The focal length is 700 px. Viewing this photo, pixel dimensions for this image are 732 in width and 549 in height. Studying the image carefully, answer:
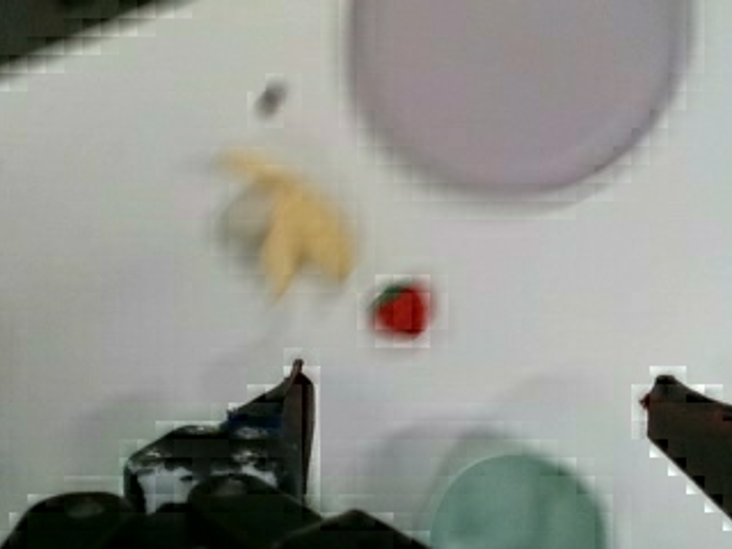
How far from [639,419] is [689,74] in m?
0.258

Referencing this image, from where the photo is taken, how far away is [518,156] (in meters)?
0.517

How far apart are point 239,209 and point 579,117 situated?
25.5cm

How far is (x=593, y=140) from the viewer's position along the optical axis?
0.520 m

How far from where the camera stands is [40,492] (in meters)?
0.510

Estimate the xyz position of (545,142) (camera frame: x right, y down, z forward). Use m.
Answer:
(0.130, -0.096, 0.518)

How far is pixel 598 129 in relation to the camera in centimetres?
52.0

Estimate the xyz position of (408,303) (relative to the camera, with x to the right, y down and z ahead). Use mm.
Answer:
(31, 21, 522)

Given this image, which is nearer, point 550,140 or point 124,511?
point 124,511

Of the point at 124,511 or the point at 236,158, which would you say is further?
the point at 236,158

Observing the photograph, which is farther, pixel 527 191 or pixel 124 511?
pixel 527 191

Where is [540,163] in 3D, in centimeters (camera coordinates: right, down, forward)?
(12.7, -8.1, 51.9)

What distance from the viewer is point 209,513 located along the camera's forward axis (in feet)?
0.318

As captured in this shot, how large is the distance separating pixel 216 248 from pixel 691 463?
0.395m

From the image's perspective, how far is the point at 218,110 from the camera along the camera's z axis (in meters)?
0.484

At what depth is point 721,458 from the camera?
0.469 feet

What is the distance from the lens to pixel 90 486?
514 millimetres

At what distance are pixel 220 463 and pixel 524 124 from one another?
443 mm

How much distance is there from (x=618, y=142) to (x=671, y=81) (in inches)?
2.29

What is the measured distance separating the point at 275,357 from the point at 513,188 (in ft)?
0.703

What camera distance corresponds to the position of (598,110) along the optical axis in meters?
0.518

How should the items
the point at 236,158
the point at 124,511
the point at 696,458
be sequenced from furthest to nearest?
1. the point at 236,158
2. the point at 696,458
3. the point at 124,511

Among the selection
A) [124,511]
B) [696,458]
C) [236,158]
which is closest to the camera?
[124,511]
